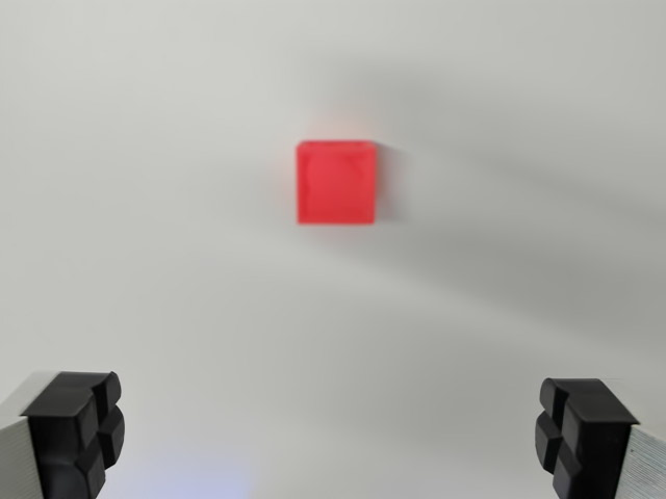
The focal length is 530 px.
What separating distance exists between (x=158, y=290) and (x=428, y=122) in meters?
0.26

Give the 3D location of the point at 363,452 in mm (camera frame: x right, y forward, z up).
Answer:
(21, 483, -184)

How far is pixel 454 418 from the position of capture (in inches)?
18.61

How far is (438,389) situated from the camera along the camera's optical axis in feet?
1.52

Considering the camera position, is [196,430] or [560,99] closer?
[560,99]

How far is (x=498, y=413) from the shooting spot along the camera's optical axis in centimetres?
47.1

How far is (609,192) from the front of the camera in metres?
0.41

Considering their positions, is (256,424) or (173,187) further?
(256,424)

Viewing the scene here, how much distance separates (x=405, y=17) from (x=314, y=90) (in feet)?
0.27

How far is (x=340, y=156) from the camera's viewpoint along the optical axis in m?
0.35

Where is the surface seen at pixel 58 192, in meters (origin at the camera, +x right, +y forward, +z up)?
(-0.220, 0.414, 0.045)

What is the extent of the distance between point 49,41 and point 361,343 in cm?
33.1

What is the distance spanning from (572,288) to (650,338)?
0.08 metres

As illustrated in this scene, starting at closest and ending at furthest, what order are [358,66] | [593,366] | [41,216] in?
1. [358,66]
2. [41,216]
3. [593,366]

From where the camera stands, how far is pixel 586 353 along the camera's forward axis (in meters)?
0.45

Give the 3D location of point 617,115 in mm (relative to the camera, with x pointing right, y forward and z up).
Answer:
(206, 396, 101)

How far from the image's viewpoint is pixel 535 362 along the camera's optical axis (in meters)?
0.46

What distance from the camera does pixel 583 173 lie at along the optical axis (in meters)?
0.41

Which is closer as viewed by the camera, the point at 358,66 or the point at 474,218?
the point at 358,66

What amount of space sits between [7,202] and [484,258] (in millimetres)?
380

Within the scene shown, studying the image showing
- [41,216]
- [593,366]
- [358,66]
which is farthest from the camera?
[593,366]

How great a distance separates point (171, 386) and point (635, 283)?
1.316 feet

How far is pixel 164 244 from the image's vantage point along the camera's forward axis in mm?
426
